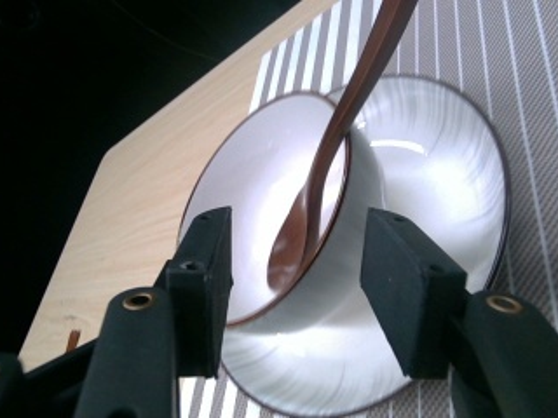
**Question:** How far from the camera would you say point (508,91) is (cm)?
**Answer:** 19.3 cm.

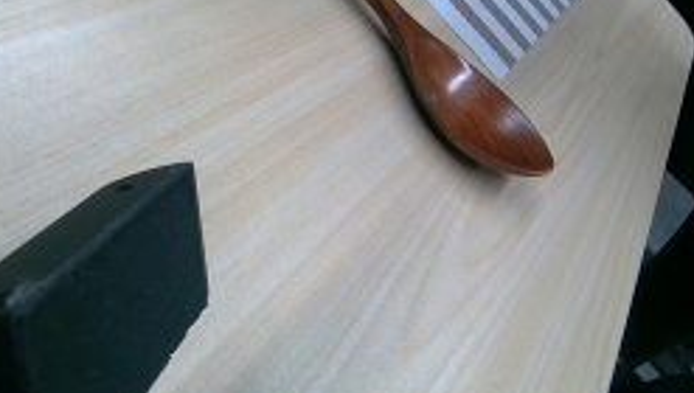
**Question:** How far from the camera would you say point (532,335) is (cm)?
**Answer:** 19.2 cm.

